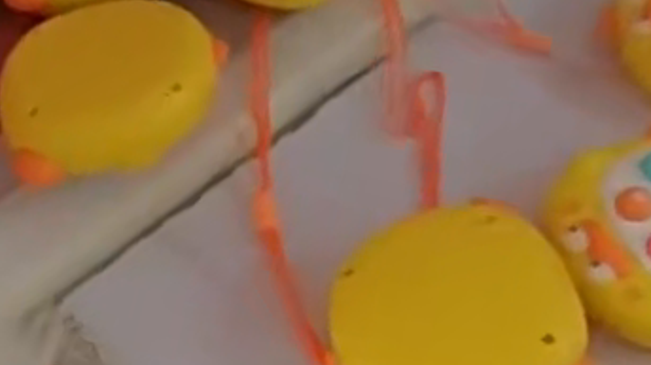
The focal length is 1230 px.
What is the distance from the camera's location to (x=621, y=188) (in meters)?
0.466

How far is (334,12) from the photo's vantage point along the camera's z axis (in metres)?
0.531

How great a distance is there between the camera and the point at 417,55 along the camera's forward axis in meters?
0.536

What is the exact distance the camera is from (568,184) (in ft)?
1.543

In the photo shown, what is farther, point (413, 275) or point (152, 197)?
point (152, 197)

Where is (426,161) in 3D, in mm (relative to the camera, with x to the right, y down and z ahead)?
(42, -9, 513)

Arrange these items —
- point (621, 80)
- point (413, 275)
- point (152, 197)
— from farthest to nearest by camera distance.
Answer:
point (621, 80) → point (152, 197) → point (413, 275)

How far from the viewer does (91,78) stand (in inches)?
18.09

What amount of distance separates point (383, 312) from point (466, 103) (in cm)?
13.2

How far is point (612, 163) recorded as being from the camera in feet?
1.545

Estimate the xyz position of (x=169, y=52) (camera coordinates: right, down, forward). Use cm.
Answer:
(-6.0, -5.0, 47.0)

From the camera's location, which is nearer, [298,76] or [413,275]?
[413,275]

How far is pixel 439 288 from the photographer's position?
1.417ft

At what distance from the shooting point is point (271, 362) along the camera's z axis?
1.518 feet

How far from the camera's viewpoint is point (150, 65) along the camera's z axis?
466 mm

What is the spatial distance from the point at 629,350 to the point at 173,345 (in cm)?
16.8

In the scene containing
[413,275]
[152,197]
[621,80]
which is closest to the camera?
[413,275]

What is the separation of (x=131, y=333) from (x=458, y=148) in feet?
0.520

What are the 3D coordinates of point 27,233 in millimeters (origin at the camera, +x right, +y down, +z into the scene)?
(-116, 20, 471)

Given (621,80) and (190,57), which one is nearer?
(190,57)

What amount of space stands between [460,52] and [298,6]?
78mm

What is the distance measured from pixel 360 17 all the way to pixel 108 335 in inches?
6.98

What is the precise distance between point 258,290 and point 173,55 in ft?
0.318
